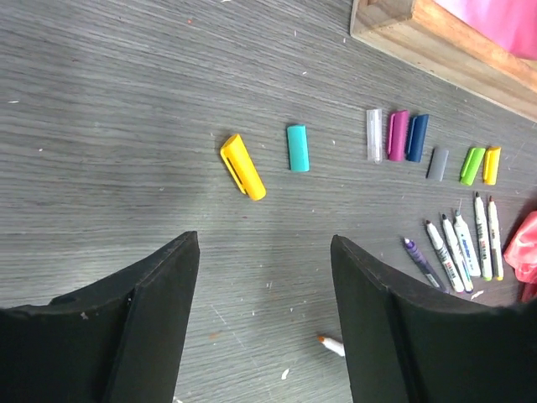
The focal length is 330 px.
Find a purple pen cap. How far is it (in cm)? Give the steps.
Pixel: (396, 144)
Edge pixels: (394, 161), (400, 111)
Size in pixels = √((400 - 394)² + (161 - 111)²) = 50 px
True size ≈ 4.0 cm
Depth = focal length · true size / size in pixels = 330 · 4.0 / 50 = 26.4 cm
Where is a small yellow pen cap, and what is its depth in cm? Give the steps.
Pixel: (233, 153)
Edge pixels: (227, 140), (257, 200)
Size in pixels = √((257 - 227)² + (200 - 140)²) = 67 px
True size ≈ 4.1 cm
Depth = focal length · true size / size in pixels = 330 · 4.1 / 67 = 20.2 cm
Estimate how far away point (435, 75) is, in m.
0.291
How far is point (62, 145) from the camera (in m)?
0.153
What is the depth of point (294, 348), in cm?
26.4
